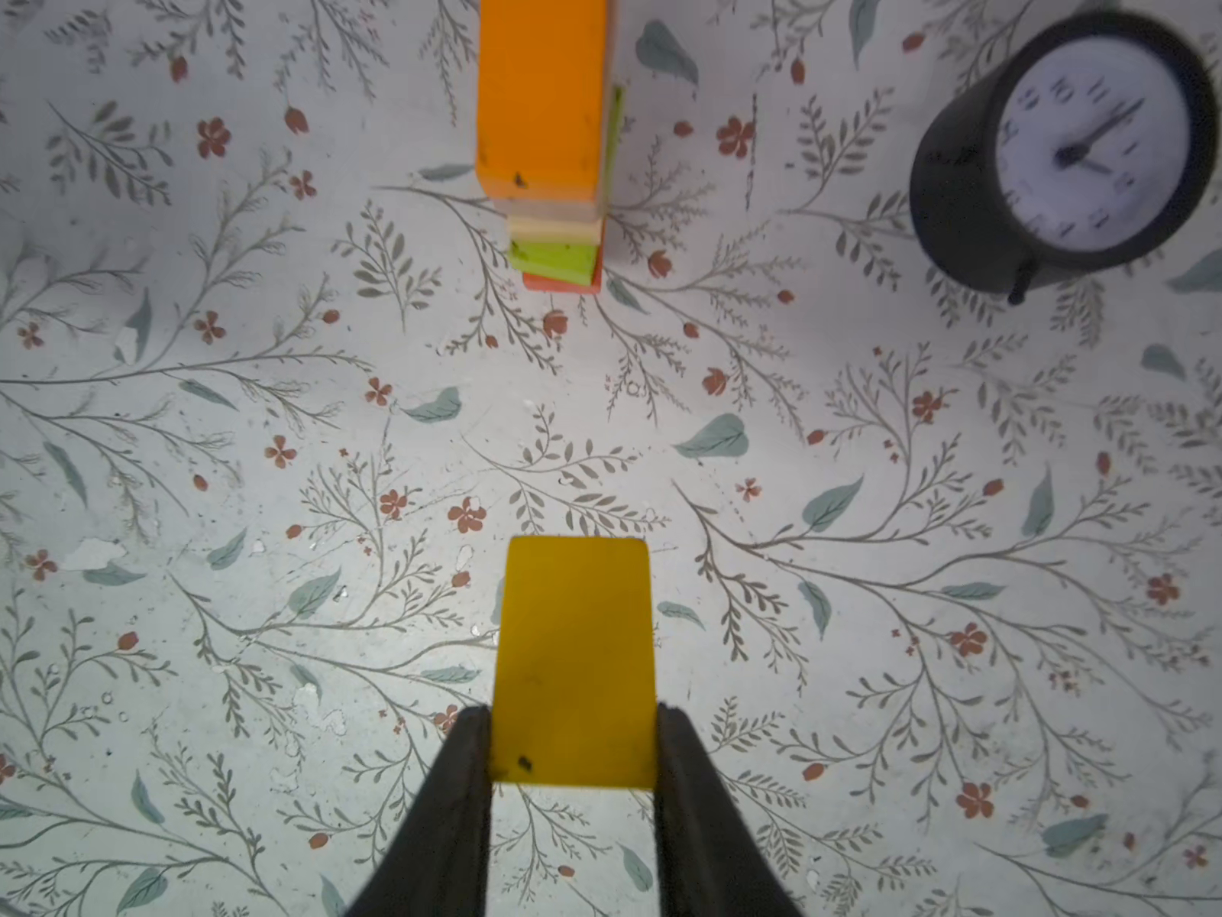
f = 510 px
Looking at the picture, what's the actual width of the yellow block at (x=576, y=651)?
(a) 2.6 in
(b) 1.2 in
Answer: (b)
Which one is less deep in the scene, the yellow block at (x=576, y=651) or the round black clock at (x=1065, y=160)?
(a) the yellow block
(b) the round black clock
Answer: (a)
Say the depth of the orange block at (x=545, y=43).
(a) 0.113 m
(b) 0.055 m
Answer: (a)
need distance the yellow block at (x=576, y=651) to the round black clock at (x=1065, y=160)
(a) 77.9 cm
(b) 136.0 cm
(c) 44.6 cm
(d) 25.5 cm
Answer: (d)
